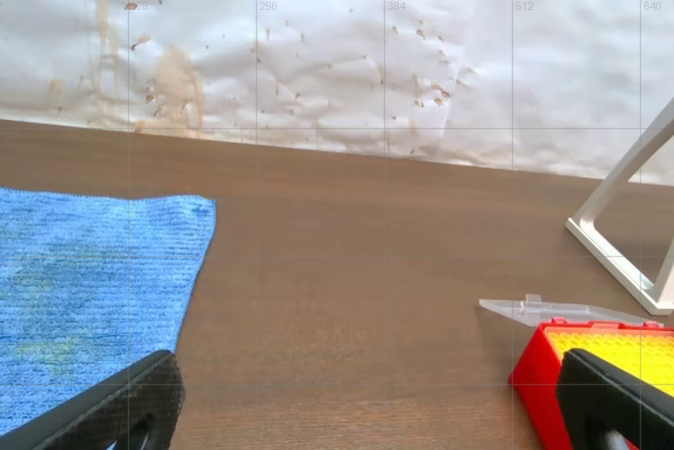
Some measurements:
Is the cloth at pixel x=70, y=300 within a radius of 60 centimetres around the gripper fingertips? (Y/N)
Y

